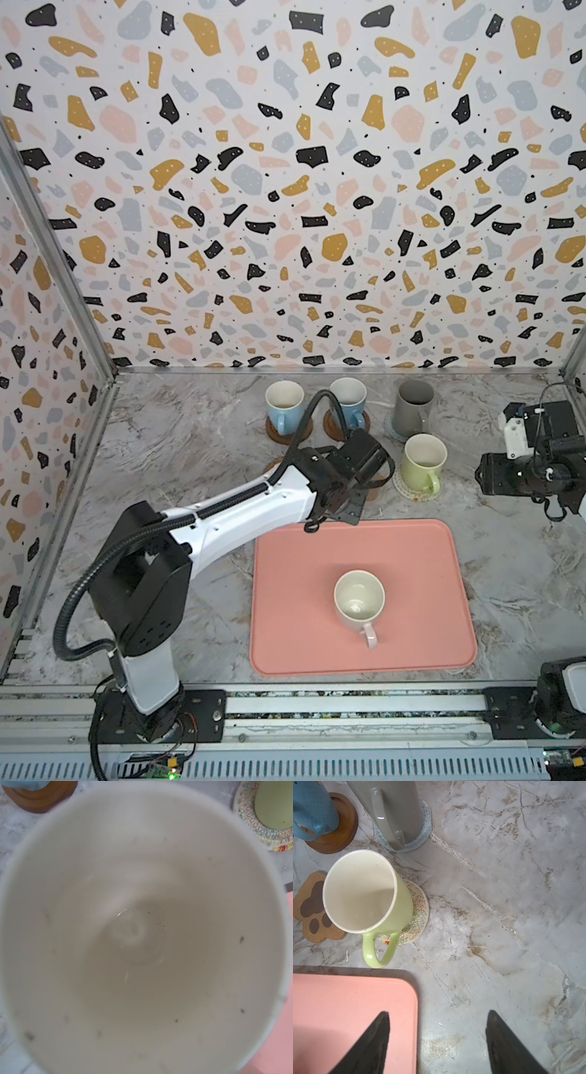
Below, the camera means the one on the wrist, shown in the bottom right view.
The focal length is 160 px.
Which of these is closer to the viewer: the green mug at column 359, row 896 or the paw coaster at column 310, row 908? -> green mug
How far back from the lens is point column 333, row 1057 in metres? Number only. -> 0.259
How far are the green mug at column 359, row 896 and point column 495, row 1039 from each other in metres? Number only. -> 0.215
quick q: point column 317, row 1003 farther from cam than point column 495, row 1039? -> yes
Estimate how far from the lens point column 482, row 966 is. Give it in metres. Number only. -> 0.251
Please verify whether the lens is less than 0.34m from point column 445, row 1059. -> yes
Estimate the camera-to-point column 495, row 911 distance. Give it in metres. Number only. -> 0.258
